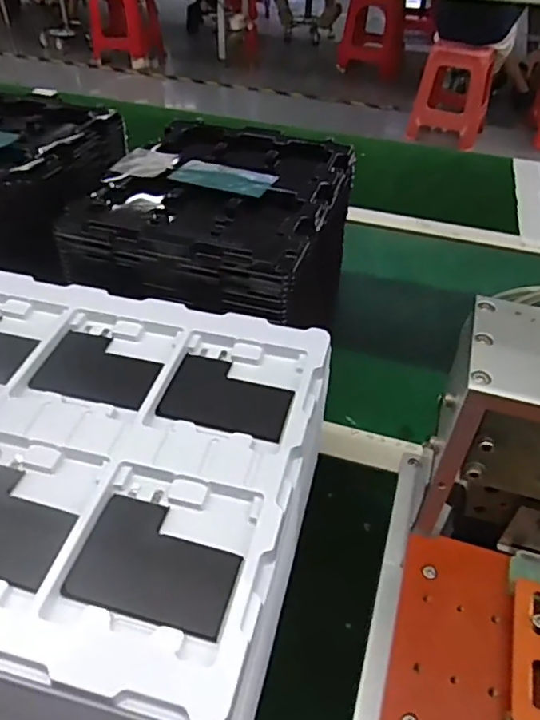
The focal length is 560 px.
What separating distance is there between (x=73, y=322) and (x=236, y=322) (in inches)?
5.18

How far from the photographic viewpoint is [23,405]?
1.262 ft

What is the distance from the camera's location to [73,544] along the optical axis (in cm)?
31.8

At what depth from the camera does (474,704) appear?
0.302 m

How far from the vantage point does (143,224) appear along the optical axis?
490 mm

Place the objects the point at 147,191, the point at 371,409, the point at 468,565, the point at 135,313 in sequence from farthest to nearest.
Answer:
the point at 371,409
the point at 147,191
the point at 135,313
the point at 468,565

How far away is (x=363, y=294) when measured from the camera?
74.2 cm

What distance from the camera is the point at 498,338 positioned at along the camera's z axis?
0.991ft

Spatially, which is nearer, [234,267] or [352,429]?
[234,267]

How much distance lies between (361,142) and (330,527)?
31.67 inches

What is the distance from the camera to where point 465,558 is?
0.354 metres

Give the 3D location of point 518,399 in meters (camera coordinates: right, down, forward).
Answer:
(0.120, 0.019, 0.272)

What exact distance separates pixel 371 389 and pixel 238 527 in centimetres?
31.7

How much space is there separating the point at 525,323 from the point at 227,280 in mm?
239

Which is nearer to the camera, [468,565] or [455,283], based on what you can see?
[468,565]

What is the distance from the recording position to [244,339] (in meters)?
0.438

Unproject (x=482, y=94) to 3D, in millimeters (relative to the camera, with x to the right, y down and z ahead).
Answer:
(936, -1167, 2479)

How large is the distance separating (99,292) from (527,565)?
0.372 metres

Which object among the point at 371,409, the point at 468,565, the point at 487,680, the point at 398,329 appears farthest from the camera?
the point at 398,329

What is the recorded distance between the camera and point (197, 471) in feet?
1.143

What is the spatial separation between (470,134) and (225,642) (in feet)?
8.976

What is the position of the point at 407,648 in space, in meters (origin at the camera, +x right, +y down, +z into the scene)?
(0.079, 0.165, 0.322)

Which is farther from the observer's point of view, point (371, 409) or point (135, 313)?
point (371, 409)
